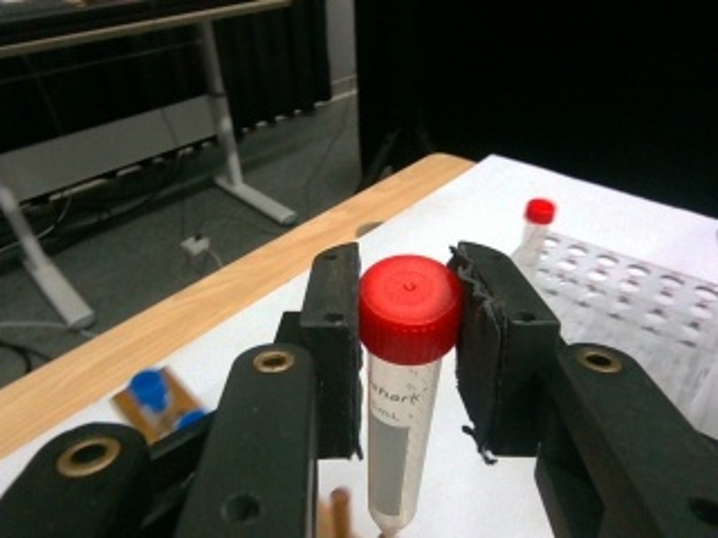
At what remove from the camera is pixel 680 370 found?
33.7cm

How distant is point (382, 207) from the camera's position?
2.121 ft

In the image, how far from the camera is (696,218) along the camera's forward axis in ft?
1.832

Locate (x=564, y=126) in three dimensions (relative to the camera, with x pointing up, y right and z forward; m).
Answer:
(0.343, 0.494, 1.165)

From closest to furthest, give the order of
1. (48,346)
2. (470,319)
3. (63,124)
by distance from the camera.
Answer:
1. (470,319)
2. (48,346)
3. (63,124)

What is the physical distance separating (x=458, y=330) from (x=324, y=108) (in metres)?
2.766

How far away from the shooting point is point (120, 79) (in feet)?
5.815

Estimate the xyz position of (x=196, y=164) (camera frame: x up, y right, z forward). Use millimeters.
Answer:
(467, -728, 2175)

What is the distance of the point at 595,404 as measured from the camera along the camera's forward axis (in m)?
0.061

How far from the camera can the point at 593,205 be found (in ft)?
1.949

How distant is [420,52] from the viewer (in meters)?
1.440

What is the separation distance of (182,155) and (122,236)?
2.135 feet

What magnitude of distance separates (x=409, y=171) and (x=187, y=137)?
1.275 meters

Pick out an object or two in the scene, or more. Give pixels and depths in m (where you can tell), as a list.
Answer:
- clear plastic tube rack (638,303)
- red-capped sample tube (402,379): 0.095 m

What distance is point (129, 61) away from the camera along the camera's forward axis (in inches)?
69.72

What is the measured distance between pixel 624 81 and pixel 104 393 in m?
1.094

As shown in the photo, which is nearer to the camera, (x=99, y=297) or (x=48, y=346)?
(x=48, y=346)
